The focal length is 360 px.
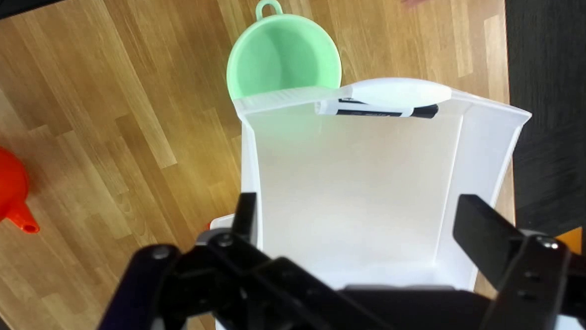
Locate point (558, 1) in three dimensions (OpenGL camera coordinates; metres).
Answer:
(1.060, 0.651, -1.457)

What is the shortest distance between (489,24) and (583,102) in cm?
147.0

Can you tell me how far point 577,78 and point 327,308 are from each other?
2.01 meters

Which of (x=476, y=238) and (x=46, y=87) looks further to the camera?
(x=46, y=87)

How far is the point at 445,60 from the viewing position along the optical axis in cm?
59.5

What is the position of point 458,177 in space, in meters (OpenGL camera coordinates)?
(0.177, -0.013, -0.392)

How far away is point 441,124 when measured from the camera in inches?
14.75

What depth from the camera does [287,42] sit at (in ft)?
1.70

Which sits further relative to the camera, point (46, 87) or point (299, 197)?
point (46, 87)

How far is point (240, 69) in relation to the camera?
51.2cm

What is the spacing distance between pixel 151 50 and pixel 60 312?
446mm

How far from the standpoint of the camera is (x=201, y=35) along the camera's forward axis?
0.49 metres

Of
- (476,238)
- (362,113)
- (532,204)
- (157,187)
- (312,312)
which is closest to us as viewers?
(312,312)

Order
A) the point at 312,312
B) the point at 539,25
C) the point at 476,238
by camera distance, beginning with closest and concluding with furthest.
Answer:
1. the point at 312,312
2. the point at 476,238
3. the point at 539,25

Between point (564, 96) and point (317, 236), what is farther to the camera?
point (564, 96)

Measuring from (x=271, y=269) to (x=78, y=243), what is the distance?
0.57 meters

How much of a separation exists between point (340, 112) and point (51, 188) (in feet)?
1.43

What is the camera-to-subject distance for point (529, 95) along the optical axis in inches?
62.23

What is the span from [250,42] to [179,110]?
0.454ft

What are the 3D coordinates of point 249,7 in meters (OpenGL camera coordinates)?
(-0.060, 0.215, -0.496)

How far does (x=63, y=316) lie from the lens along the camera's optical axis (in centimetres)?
59.3

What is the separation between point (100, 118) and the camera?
1.635 ft

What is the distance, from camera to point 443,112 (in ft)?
1.21
